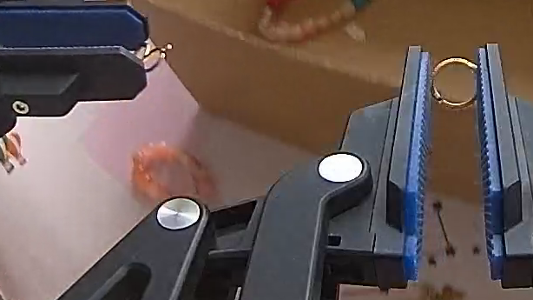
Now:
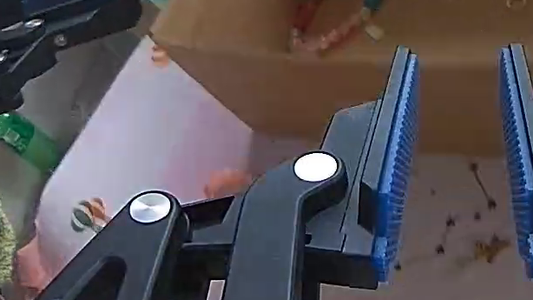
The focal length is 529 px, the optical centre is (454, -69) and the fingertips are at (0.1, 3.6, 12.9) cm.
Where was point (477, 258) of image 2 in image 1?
out of view
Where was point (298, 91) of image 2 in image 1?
[257, 75]
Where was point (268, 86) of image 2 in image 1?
[226, 63]
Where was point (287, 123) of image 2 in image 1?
[238, 105]
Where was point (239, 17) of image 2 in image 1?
out of view
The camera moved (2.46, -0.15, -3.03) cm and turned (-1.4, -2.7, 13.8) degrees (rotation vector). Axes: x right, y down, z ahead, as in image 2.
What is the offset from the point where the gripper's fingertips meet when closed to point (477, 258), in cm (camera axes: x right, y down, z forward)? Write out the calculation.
Same point in image 1: out of view, so can't triangulate
Estimated depth ≈ 23.4 cm
Right of the camera ≈ 1.2 cm
Down from the camera ≈ 16.8 cm
Offset = (right, down, depth) - fingertips = (1.2, 16.8, 23.4) - (0.1, 3.6, 12.9) = (1.1, 13.2, 10.5) cm
Between the fingers? no
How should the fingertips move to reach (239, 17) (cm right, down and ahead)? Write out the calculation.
Same point in image 1: out of view, so can't triangulate
Estimated depth ≈ 34.0 cm
Right of the camera ≈ -14.9 cm
Down from the camera ≈ 6.0 cm
Offset = (right, down, depth) - fingertips = (-14.9, 6.0, 34.0) - (0.1, 3.6, 12.9) = (-15.0, 2.4, 21.1) cm
Between the fingers? no
